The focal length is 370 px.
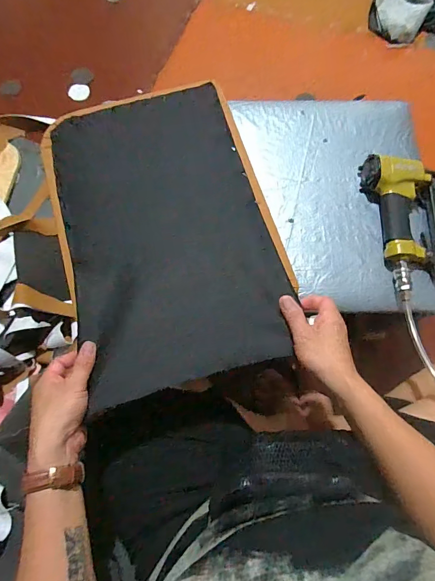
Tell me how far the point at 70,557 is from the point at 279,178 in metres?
0.561

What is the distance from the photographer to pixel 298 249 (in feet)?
1.860

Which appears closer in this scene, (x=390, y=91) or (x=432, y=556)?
(x=432, y=556)

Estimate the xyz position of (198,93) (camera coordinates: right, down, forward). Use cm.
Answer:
(-3.3, -34.4, 64.3)

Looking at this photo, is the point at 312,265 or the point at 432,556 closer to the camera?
the point at 432,556

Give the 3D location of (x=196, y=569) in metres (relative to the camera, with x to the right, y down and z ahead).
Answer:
(-0.017, 0.230, 0.303)

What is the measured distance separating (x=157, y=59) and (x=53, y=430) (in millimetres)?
1032

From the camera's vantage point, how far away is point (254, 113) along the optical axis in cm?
64.3

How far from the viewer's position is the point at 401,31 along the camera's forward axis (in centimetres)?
100.9

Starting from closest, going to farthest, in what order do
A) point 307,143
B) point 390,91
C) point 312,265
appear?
point 312,265 < point 307,143 < point 390,91

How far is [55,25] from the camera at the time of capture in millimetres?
1080

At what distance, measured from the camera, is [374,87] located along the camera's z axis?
102.3 cm

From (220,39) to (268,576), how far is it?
123.5 cm

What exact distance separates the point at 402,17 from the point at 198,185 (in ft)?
2.862

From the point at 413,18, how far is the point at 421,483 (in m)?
1.165

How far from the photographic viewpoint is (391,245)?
55.0 cm

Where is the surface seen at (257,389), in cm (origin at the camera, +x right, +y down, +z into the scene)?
(8.2, 19.8, 74.1)

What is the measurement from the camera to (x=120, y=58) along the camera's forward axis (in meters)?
1.049

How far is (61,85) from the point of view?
3.309 feet

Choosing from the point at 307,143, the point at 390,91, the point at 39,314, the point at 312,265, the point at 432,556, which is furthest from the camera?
the point at 390,91

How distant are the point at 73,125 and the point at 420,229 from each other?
59.3 cm

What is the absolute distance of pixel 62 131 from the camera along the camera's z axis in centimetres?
62.1

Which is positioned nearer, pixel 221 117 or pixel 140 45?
pixel 221 117
